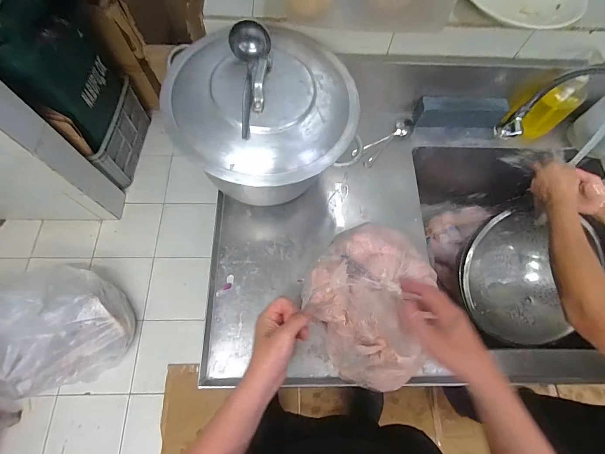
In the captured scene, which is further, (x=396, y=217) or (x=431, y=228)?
(x=431, y=228)

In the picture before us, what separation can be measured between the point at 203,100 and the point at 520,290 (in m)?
0.984

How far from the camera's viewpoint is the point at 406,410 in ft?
4.333

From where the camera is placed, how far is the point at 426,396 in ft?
4.378

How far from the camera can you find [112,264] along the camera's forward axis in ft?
5.181

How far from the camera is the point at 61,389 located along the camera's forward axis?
126.0 cm

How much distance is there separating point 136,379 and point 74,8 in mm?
1575

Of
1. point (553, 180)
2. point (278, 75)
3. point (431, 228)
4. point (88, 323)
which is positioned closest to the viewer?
point (278, 75)

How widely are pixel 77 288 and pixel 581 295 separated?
1605 millimetres

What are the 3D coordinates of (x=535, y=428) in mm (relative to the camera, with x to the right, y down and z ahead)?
(264, 228, 346)

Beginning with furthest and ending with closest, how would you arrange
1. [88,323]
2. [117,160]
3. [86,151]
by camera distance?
[117,160] > [86,151] > [88,323]

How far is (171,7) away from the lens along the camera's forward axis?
1.763 meters

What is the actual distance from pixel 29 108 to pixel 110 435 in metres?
1.326

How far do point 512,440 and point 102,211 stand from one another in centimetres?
174.4

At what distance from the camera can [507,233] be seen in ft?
2.920

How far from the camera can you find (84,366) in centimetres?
126.5

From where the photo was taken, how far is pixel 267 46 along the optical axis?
527 mm

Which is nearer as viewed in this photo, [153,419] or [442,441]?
[442,441]

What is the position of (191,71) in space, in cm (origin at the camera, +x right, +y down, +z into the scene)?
(-19.8, -27.7, 54.7)

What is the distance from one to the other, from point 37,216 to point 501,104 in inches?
79.01

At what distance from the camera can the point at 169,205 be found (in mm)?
1690

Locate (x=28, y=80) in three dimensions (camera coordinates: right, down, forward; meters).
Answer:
(-0.931, -0.498, 1.040)

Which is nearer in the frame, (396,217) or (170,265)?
(396,217)
